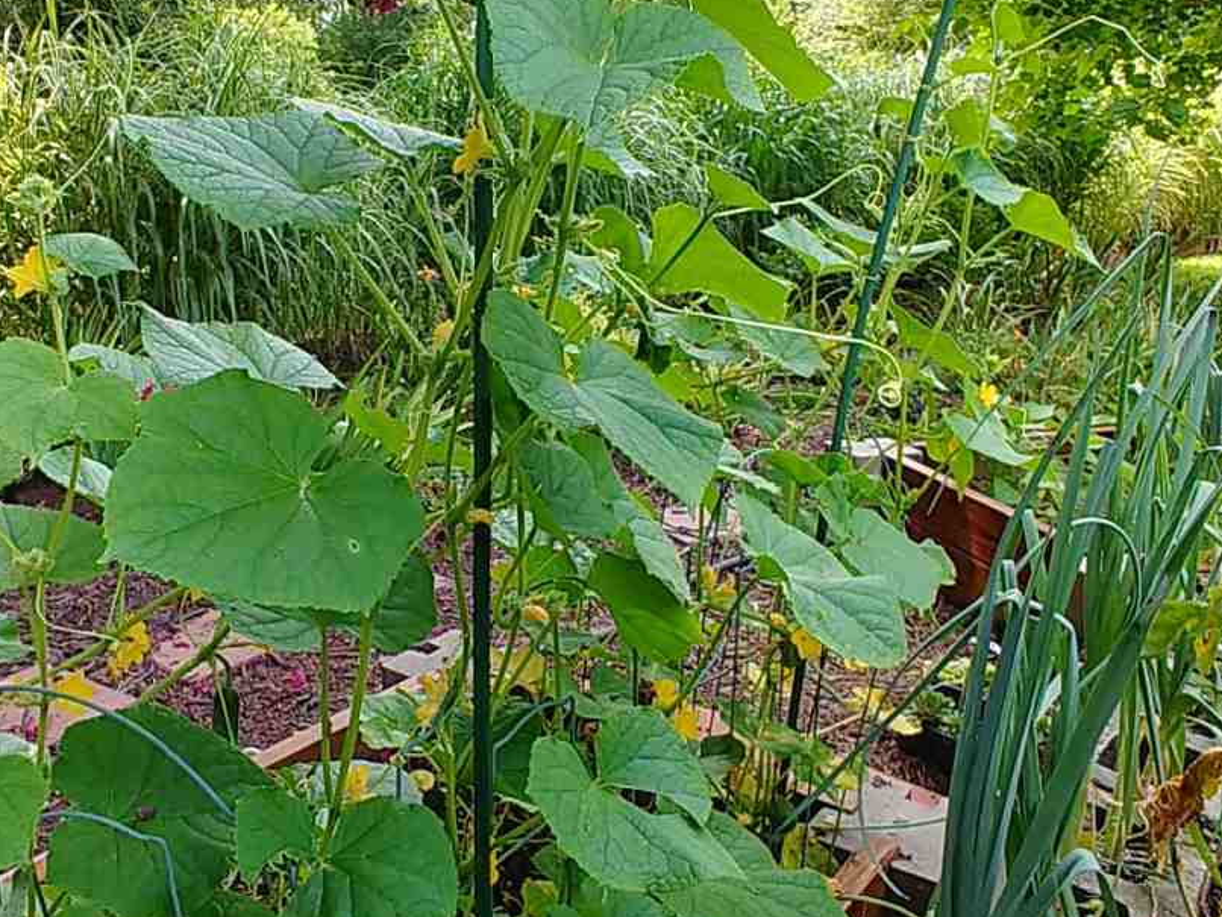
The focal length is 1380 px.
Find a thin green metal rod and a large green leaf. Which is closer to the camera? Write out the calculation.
Thin green metal rod: pixel (485, 188), depth ≈ 94.0 cm
Large green leaf: pixel (258, 502), depth ≈ 81.8 cm
Compare the depths: 81.8 < 94.0
Closer to the camera: large green leaf
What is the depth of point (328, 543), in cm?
79.8
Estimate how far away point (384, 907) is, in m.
0.875
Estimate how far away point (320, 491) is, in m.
0.833
